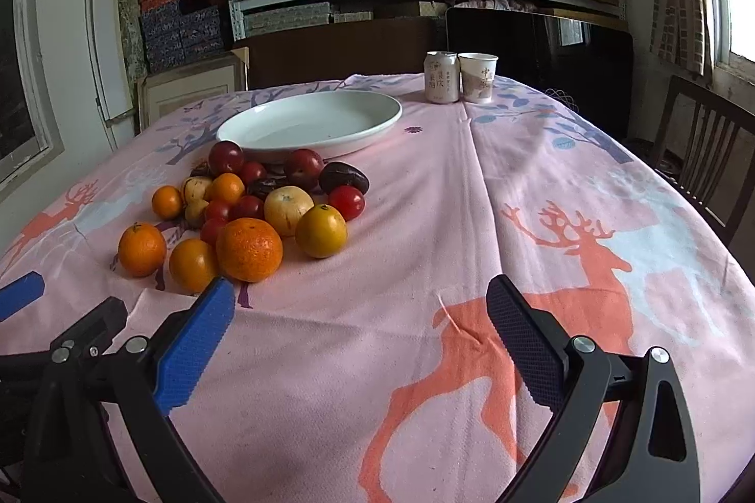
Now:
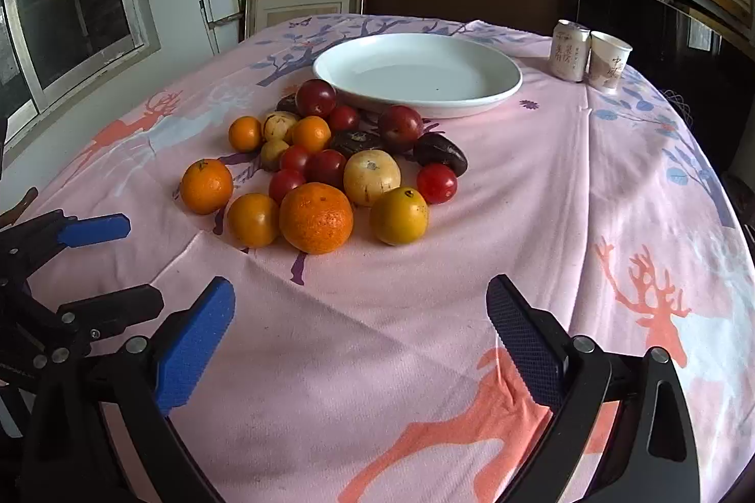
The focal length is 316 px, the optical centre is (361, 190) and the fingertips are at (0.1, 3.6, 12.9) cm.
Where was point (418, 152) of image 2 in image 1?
[323, 182]
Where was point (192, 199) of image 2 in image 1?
[132, 260]
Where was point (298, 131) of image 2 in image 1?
[215, 188]
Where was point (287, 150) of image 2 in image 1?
[209, 205]
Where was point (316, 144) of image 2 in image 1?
[234, 196]
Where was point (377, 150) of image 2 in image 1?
[288, 186]
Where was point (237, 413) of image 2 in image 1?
[226, 436]
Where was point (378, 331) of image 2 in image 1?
[333, 323]
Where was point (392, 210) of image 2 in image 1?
[314, 222]
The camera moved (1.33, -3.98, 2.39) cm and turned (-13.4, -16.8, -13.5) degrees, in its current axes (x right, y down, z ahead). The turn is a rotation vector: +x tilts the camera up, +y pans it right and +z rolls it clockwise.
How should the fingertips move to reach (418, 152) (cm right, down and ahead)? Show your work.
Match in image 1: (323, 182)
Lens distortion: small
With the camera's turn undone = (323, 182) rotated by (13.4, 16.8, 13.5) degrees = (428, 108)
Shift in y = 108 - 152 = -44 px
Pixels from centre = 108 - 190 = -82 px
Depth = (focal length × move down - pixels from centre × move ahead) / shift = (316 × (-3.98) - (-82) × 2.39) / (-44) = (-1257.68 - (-195.98)) / (-44) = -1061.7 / (-44) = 24.1 cm
Right of the camera = (x - centre x) × depth / focal length = (418 - 361) × 24.1 / 316 = 4.3 cm
Down from the camera = (y - centre y) × depth / focal length = (152 - 190) × 24.1 / 316 = -2.9 cm
Offset = (right, down, depth) - fingertips = (4.3, -2.9, 24.1) - (0.1, 3.6, 12.9) = (4.2, -6.5, 11.2) cm
Between the fingers? no
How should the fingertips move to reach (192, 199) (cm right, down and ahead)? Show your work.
Match in image 1: (132, 260)
Lens distortion: too large to triangulate
Depth ≈ 22.1 cm
Right of the camera ≈ -13.2 cm
Down from the camera ≈ 0.7 cm
Offset = (right, down, depth) - fingertips = (-13.2, 0.7, 22.1) - (0.1, 3.6, 12.9) = (-13.3, -2.9, 9.2) cm
Between the fingers? no
